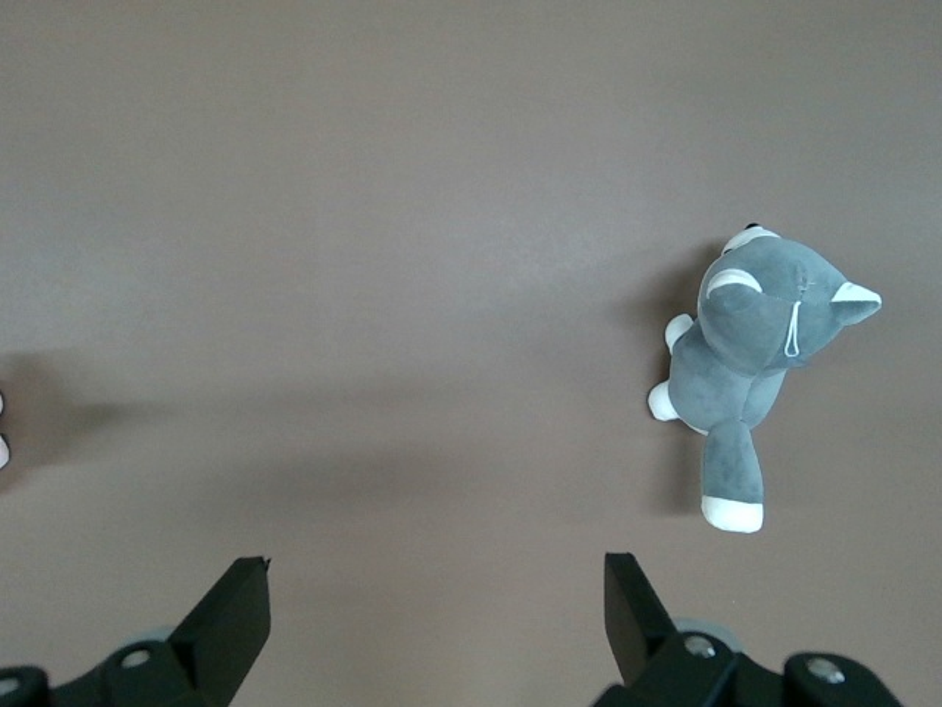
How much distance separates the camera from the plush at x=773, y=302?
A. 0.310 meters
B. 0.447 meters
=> B
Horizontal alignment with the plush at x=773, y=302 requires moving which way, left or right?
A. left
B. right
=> B
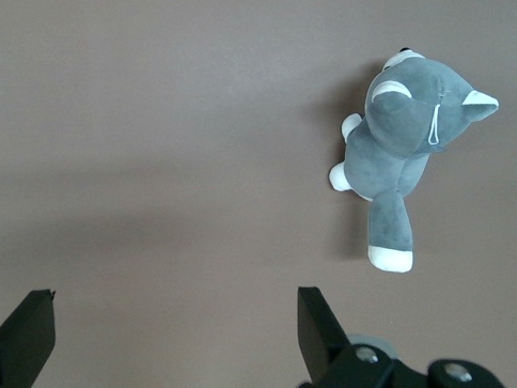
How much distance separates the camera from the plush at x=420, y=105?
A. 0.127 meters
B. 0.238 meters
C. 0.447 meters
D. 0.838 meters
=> C
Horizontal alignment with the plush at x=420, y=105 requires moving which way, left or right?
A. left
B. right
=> B
